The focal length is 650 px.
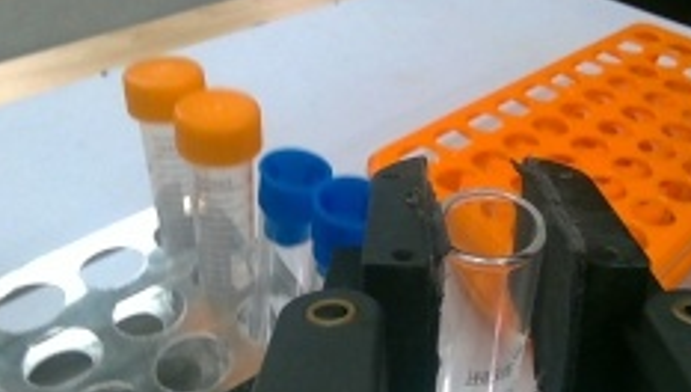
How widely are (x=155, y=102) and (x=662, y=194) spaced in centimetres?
20.2

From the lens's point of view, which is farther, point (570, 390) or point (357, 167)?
point (357, 167)

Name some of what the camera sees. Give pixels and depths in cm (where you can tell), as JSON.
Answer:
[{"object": "metal rack", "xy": [48, 363], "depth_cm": 16.7}, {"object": "clear open tube", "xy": [484, 340]}, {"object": "capped tubes", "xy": [217, 206], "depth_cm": 16.8}]

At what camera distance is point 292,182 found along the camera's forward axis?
14.5 centimetres

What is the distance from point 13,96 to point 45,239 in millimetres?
189

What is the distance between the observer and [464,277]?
8.1cm

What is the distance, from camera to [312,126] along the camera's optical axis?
0.391 meters

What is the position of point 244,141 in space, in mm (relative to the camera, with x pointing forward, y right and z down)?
(158, -24, -13)

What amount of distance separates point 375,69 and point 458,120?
0.157 meters

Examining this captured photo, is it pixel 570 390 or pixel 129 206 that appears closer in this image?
pixel 570 390

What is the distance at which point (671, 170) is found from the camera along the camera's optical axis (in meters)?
0.272

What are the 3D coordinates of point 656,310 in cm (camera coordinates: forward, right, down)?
(7.1, 3.6, 1.3)

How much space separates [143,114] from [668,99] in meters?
0.269

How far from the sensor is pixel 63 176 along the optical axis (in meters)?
0.353

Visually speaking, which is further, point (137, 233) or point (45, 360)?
point (137, 233)

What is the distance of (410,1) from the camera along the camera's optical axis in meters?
0.549

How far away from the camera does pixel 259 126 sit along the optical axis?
0.530ft

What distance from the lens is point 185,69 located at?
6.99 inches
